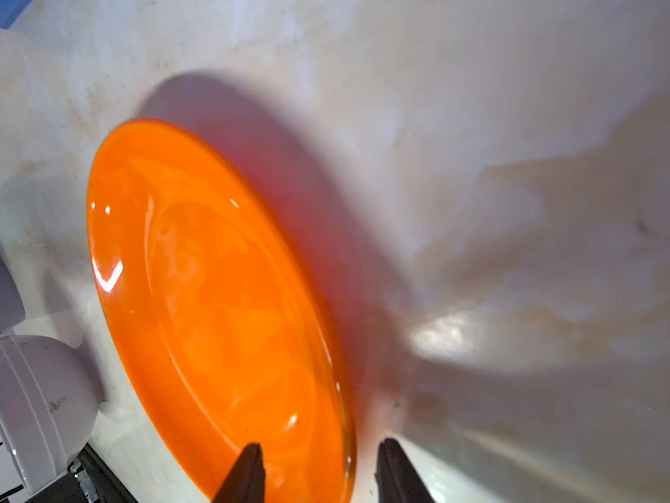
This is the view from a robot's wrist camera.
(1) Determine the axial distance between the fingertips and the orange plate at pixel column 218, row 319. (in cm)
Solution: 5.1 cm
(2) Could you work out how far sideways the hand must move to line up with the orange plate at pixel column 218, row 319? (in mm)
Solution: 37 mm to the left
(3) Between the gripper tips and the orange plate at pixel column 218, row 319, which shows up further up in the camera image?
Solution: the orange plate at pixel column 218, row 319
